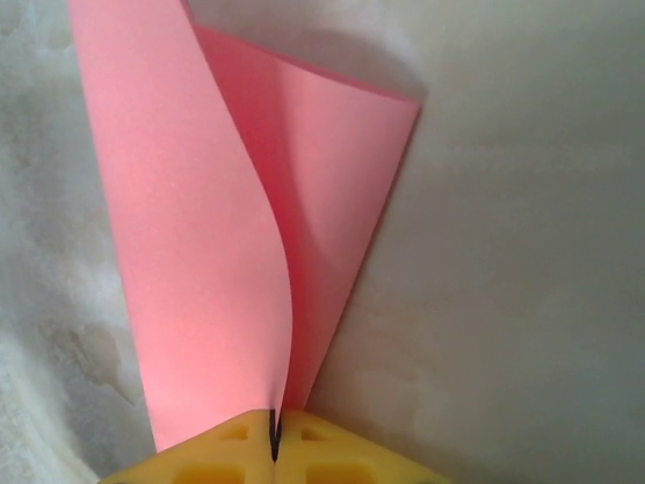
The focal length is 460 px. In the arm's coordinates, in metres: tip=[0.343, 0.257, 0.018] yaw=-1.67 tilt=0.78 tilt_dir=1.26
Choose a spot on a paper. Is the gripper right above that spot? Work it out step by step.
Paper: pixel (248, 164)
Spot straight below the gripper: (301, 418)
Gap right in the image ≈ -0.007 m
Gap up in the image ≈ 0.054 m
Image right, in the arm's axes = (cos(yaw), sin(yaw)) = (cos(-1.67), sin(-1.67)) = (-0.099, -0.995)
Image up, in the arm's axes = (-sin(yaw), cos(yaw)) = (0.995, -0.099)
Move = gap right · image right + gap up · image up = -0.007 · (-0.099, -0.995) + 0.054 · (0.995, -0.099) = (0.054, 0.002) m
New position = tip + move = (0.343, 0.257) + (0.054, 0.002) = (0.397, 0.259) m
Length of the move = √(0.054² + 0.002²) = 0.054 m
Lined up (within 0.02 m)? 0.054 ≥ 0.02, so no
